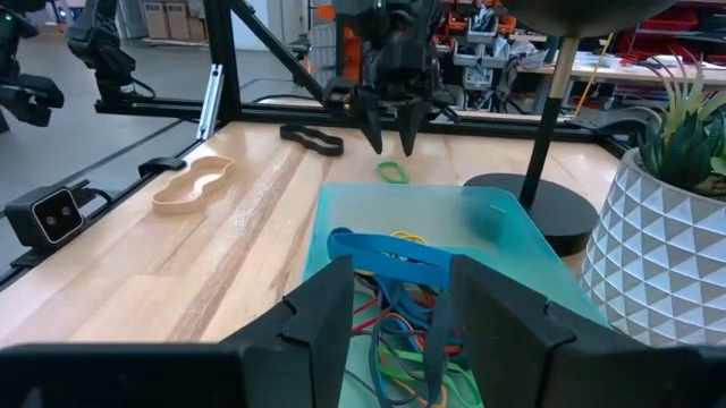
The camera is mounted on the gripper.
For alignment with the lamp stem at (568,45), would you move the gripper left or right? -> right
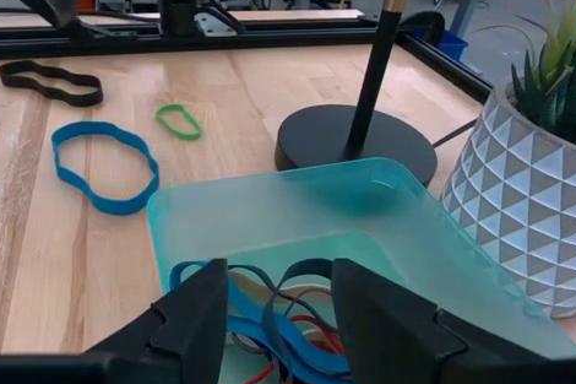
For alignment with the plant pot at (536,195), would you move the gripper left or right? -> right
